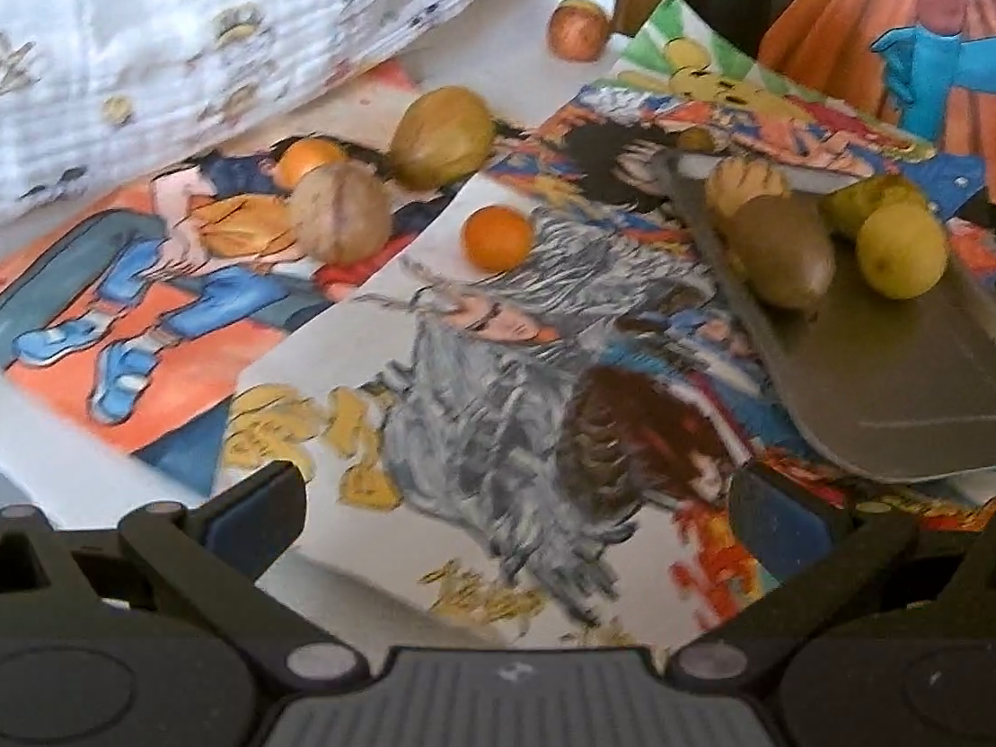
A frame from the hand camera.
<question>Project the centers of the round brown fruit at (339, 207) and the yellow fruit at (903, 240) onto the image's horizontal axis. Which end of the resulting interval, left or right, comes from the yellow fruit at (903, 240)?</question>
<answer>right</answer>
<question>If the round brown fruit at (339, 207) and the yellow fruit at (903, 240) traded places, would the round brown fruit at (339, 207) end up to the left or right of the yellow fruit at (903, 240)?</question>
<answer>right</answer>
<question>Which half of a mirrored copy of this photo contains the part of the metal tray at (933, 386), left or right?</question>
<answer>left</answer>
